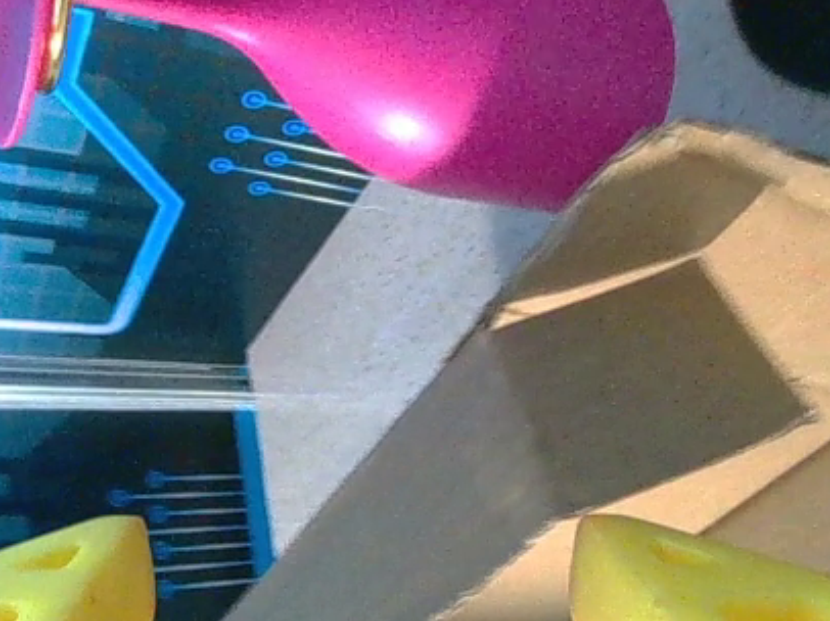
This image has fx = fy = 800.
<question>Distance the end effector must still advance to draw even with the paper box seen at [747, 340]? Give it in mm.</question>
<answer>Approximately 68 mm.</answer>
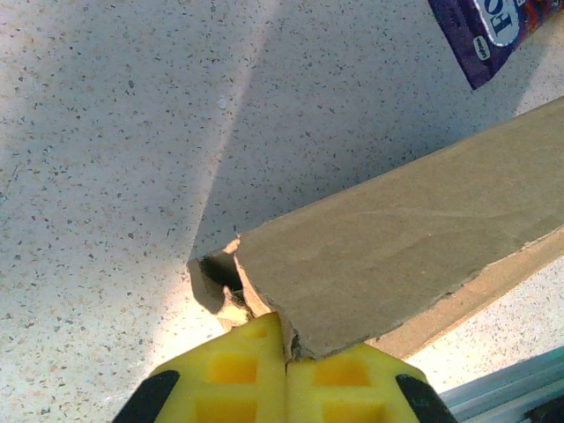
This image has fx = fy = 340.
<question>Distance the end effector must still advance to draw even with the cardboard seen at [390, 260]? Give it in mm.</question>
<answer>Approximately 7 mm.</answer>
